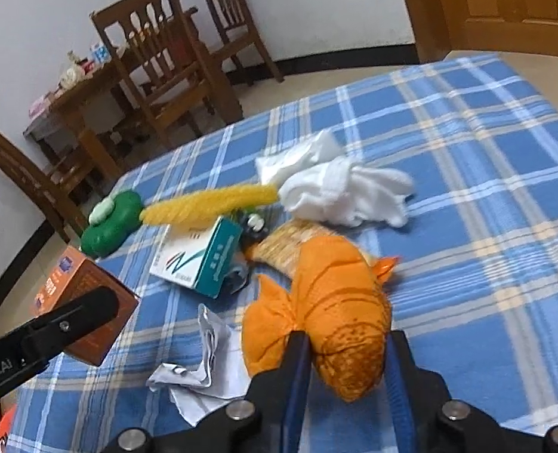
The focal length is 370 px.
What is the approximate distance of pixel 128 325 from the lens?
27.9 centimetres

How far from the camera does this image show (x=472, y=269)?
175mm

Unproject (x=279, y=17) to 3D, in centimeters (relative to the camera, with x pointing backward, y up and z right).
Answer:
(-201.1, 129.2, -4.7)

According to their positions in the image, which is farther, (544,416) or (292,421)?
(544,416)

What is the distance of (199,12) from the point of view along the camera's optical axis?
2316 millimetres

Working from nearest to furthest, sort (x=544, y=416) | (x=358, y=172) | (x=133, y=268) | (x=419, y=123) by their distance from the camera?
(x=544, y=416), (x=358, y=172), (x=419, y=123), (x=133, y=268)

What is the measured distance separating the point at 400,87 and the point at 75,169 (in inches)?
64.25

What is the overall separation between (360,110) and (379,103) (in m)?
0.02

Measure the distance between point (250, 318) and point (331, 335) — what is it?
0.04 m

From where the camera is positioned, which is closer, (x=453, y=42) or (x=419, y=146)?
(x=419, y=146)

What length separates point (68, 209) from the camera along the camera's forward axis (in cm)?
150.4

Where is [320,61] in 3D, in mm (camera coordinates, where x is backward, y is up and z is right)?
(-2106, 1026, 221)

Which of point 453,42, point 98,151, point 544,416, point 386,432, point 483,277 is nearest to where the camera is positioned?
point 544,416

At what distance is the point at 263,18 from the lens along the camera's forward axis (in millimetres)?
2084

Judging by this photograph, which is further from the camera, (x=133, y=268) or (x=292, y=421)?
(x=133, y=268)

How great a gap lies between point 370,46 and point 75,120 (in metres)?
1.53

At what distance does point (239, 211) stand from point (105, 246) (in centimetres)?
20.5

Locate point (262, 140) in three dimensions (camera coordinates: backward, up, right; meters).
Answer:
(-0.402, 0.096, -0.020)

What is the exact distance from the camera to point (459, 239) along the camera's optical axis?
19.3 centimetres

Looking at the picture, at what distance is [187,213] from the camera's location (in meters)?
0.24

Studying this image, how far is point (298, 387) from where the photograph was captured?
0.292ft

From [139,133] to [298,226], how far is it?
58.38 inches

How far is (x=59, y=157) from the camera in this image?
7.107 feet
